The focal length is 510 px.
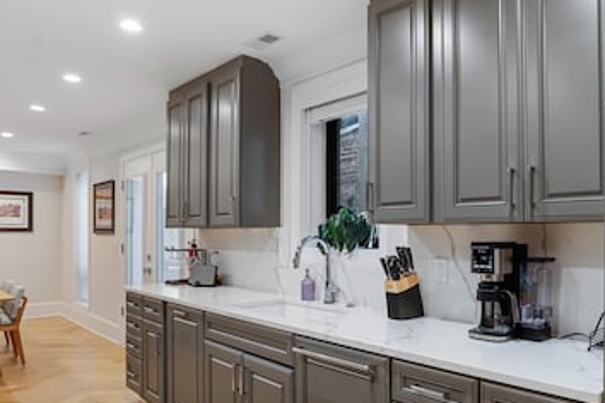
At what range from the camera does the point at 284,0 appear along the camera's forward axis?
288 cm

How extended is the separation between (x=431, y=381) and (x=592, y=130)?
1.02 meters

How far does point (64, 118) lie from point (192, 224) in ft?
9.25

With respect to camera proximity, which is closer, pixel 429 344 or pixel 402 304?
pixel 429 344

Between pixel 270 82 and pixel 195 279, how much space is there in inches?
67.3

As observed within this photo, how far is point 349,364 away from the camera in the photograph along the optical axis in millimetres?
2022

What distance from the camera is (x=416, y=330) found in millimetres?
2195

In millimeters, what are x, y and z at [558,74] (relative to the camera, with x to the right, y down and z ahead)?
(903, -452, 1719)

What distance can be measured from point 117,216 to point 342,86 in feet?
13.8

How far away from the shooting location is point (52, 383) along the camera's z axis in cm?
489

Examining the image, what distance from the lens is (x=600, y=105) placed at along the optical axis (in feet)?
5.19

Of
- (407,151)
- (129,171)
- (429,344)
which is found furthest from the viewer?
(129,171)

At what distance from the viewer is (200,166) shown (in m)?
4.07

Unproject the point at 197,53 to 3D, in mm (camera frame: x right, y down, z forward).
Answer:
(-679, -995, 3797)

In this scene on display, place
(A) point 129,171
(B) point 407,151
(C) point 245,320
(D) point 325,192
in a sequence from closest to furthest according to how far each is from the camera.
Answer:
(B) point 407,151 < (C) point 245,320 < (D) point 325,192 < (A) point 129,171

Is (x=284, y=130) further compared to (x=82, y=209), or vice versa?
(x=82, y=209)

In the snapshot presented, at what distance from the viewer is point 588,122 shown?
5.29ft

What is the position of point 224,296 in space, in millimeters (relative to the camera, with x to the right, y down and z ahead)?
(-519, 674, 3695)

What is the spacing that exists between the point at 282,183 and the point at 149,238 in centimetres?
259

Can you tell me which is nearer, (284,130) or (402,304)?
(402,304)

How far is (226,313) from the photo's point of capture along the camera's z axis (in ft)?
9.45

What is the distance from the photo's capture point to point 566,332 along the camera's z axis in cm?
191

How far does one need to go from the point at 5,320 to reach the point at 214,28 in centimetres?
396
